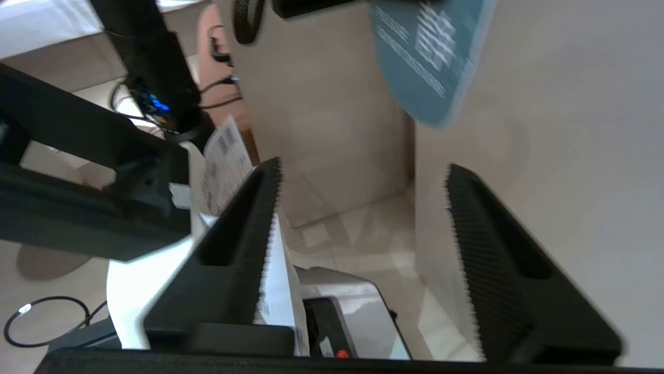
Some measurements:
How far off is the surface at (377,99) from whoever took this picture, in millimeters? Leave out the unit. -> 901
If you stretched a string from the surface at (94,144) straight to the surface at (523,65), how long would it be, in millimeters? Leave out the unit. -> 318
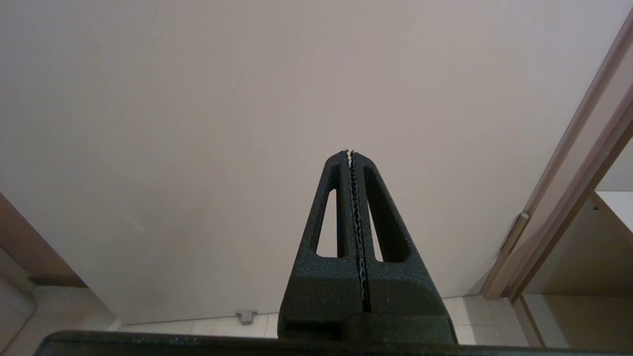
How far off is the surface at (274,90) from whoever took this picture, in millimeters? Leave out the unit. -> 355
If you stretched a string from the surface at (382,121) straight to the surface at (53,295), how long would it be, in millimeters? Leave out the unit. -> 1079
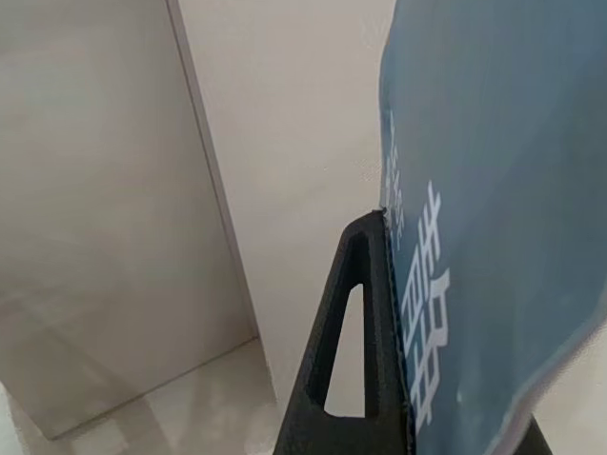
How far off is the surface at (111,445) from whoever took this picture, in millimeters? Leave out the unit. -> 1020
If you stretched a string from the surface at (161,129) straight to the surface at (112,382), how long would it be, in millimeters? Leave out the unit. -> 454
